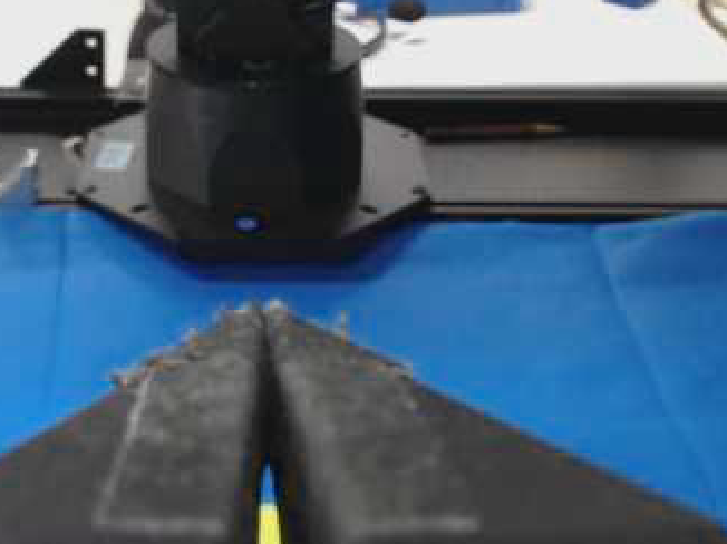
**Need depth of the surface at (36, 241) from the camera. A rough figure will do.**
78 centimeters.

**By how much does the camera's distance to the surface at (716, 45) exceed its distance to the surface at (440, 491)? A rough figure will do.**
107 centimeters.

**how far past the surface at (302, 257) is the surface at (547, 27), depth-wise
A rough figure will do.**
42 centimeters.

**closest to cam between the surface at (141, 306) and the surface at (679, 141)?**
The surface at (141, 306).

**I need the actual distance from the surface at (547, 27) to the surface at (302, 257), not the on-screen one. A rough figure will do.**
49 centimeters.

